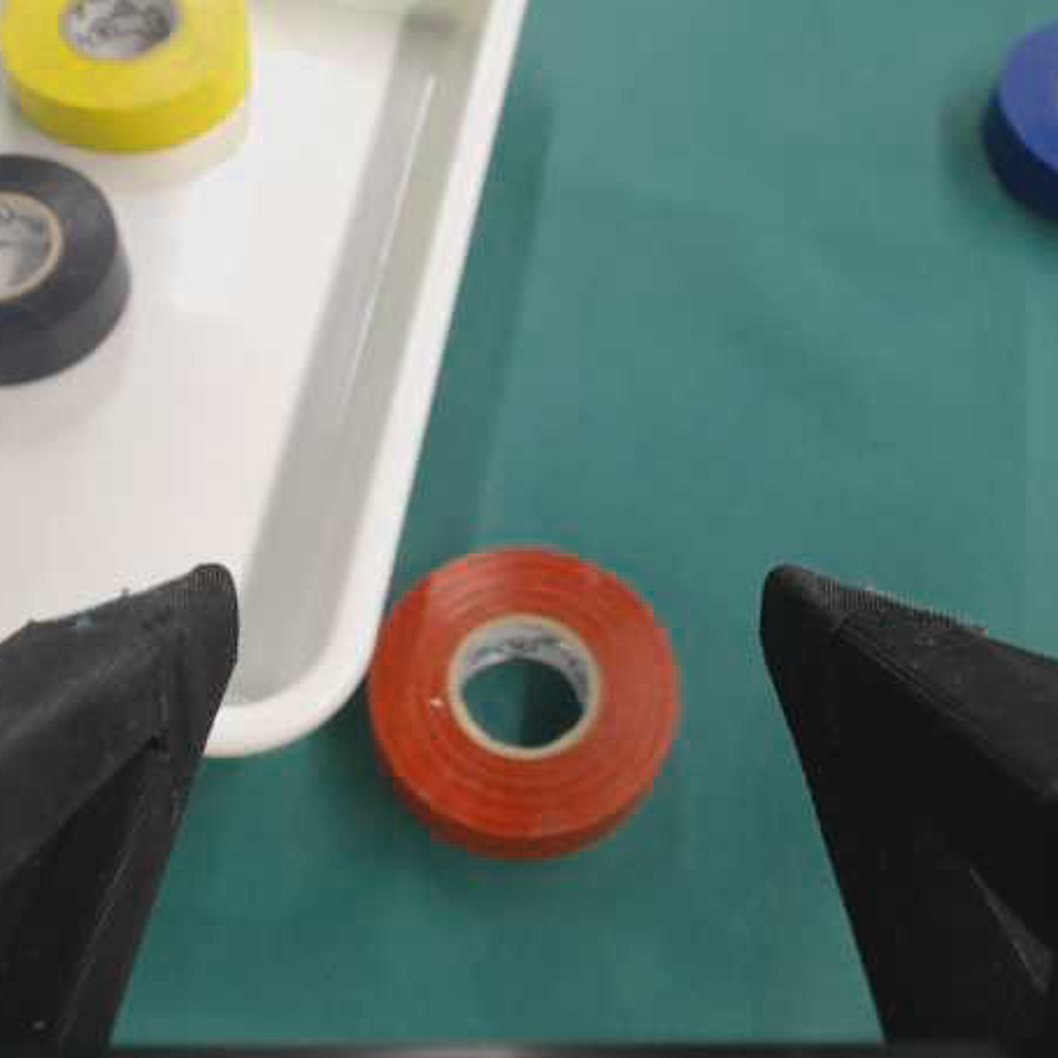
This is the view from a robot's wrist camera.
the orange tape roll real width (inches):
2.9
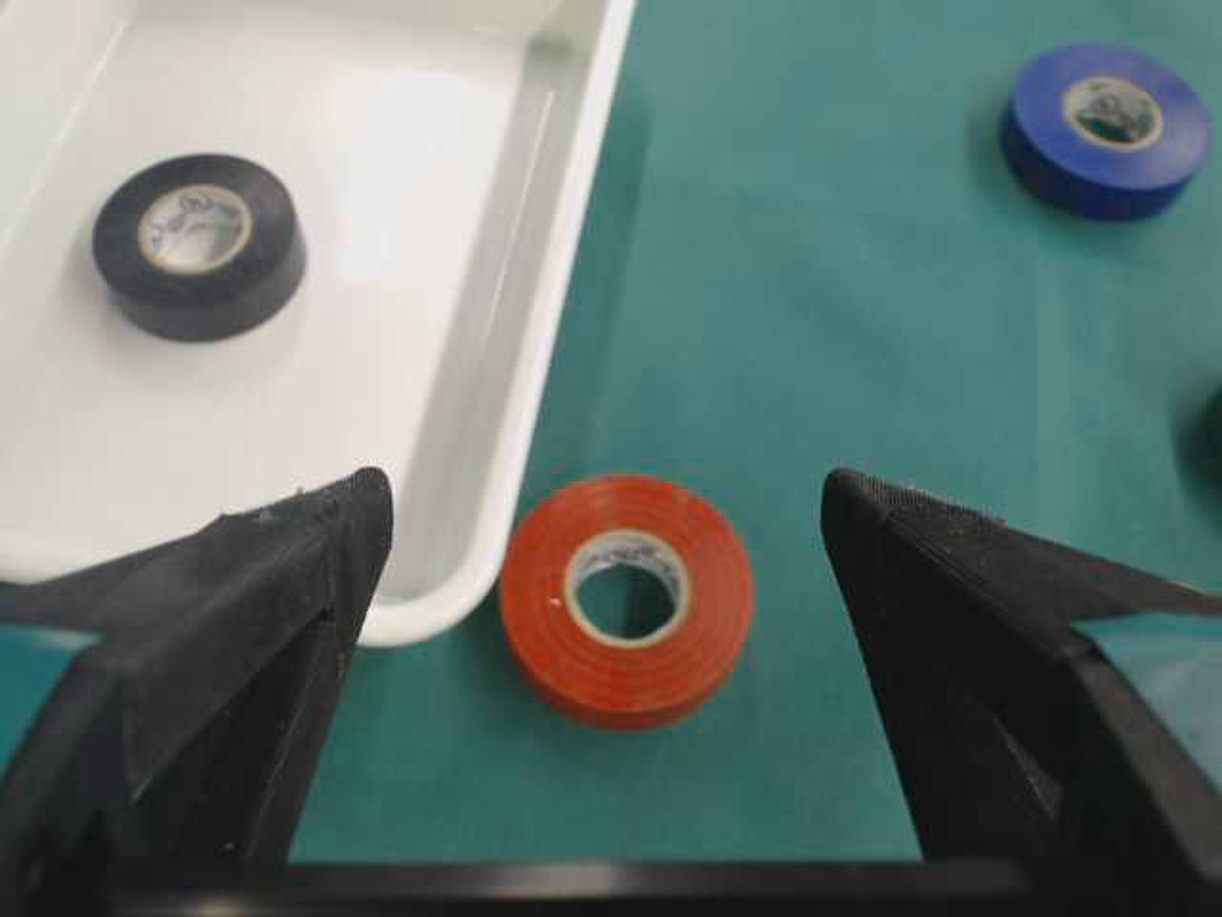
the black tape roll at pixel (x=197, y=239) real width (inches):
2.6
